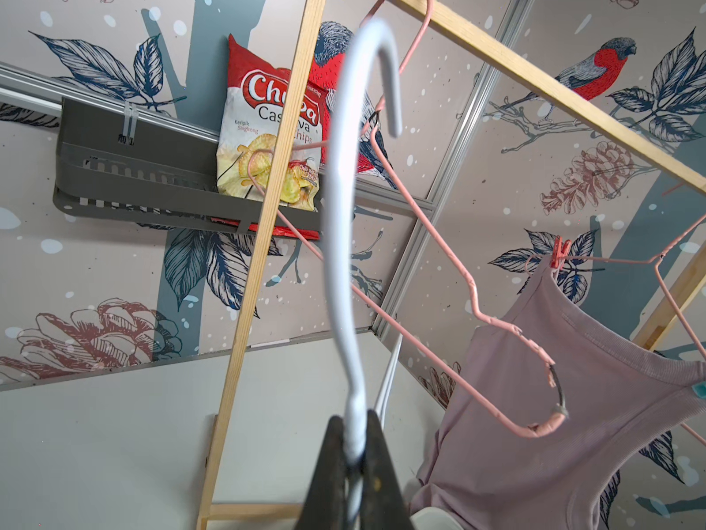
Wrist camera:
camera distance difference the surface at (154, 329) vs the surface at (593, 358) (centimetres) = 16.7
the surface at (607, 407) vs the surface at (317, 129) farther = surface at (317, 129)
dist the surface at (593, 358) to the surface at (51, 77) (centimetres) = 78.8
